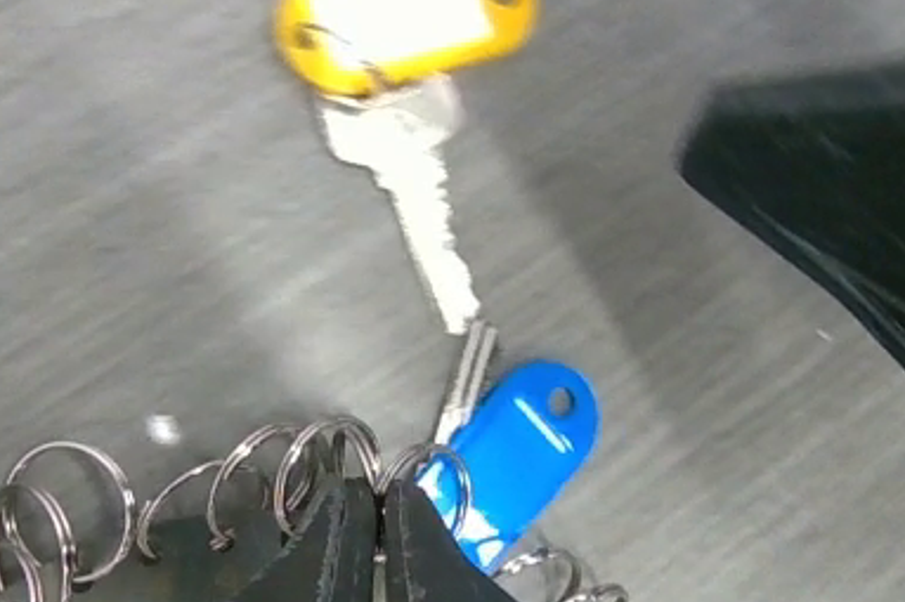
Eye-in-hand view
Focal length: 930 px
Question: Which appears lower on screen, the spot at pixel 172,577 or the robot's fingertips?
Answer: the spot at pixel 172,577

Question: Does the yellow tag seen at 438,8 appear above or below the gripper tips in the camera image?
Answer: above

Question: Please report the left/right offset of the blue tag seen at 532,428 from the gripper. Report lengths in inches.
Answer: right by 1.1

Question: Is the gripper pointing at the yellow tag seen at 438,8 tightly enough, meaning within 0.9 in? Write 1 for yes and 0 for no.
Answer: 0

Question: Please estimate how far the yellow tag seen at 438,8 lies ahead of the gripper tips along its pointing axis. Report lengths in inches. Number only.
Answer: 2.9

